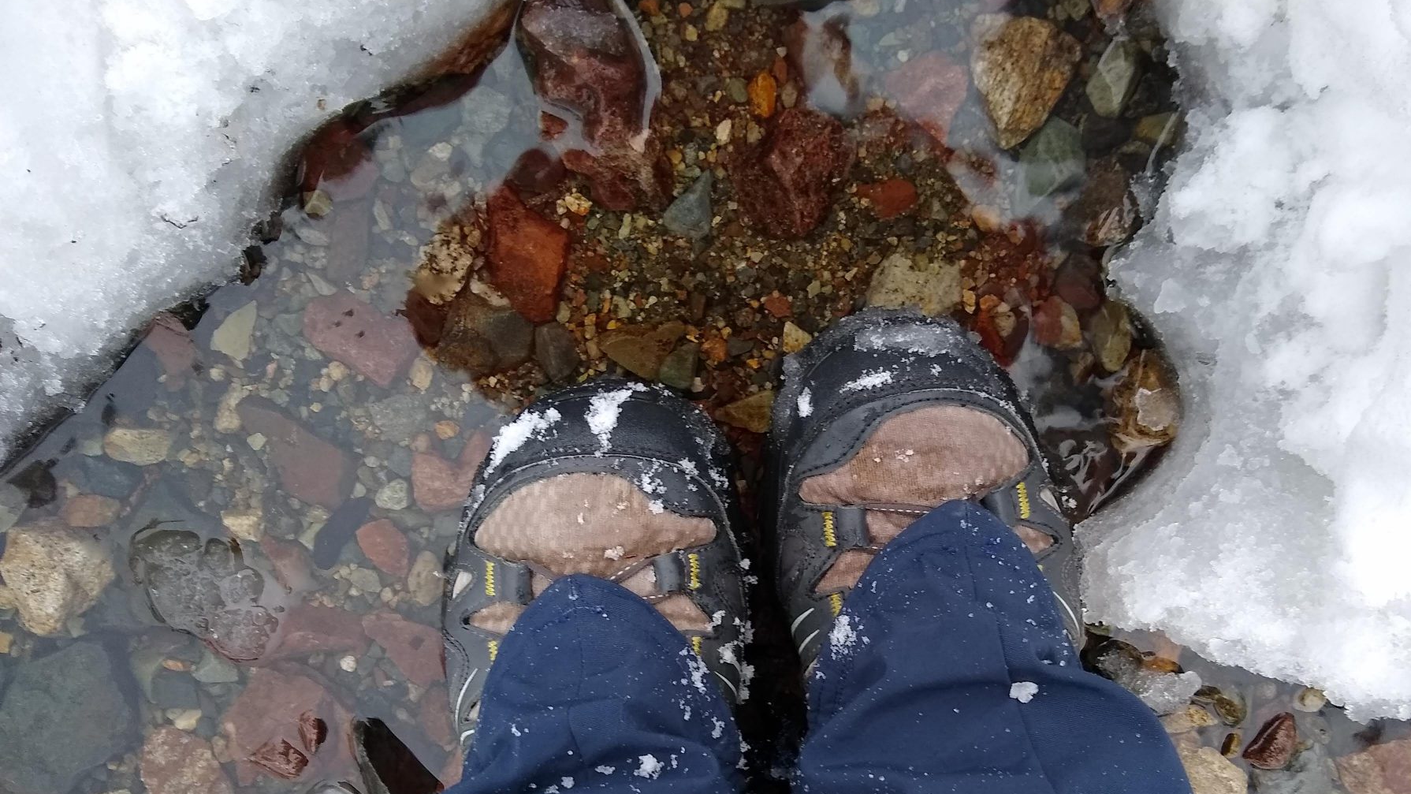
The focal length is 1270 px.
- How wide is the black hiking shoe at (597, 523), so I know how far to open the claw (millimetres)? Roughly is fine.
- 121 millimeters.
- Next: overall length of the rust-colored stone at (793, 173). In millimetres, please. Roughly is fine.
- 51 millimeters.
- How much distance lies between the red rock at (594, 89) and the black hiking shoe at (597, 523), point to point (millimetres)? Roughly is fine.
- 163 millimeters.
